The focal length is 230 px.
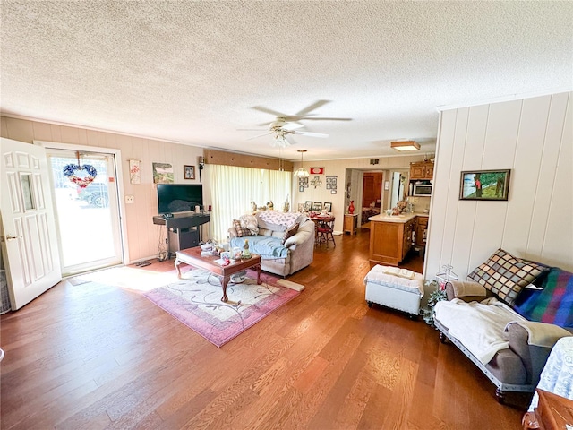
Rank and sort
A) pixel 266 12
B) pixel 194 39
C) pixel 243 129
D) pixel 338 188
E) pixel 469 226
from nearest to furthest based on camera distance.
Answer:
pixel 266 12
pixel 194 39
pixel 469 226
pixel 243 129
pixel 338 188

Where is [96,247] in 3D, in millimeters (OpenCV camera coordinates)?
(-3352, 576, 4102)

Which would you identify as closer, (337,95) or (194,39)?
(194,39)

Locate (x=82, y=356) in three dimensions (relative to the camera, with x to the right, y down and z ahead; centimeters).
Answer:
(-179, 124, 204)

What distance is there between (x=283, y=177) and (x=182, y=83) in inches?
235

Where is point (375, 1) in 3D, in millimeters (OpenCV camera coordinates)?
(424, -1016, 1107)

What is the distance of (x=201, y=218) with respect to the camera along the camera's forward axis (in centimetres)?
492

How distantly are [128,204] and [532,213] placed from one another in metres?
5.60

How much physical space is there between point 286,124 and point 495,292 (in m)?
2.77

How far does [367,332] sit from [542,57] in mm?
2588

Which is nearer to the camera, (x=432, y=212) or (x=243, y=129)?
(x=432, y=212)

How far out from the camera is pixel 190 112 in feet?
9.32

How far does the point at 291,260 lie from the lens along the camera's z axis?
3.82 metres

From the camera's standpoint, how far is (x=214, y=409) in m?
1.59

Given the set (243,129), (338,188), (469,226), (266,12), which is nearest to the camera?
(266,12)

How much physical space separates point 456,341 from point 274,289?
212cm

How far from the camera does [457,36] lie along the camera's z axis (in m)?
1.35

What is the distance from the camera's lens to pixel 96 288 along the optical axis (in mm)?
3297

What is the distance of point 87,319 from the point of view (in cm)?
257

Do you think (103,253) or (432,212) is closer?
(432,212)

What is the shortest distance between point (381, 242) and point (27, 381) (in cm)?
476

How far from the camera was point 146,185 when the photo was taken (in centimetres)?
444

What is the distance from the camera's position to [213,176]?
5.61 metres
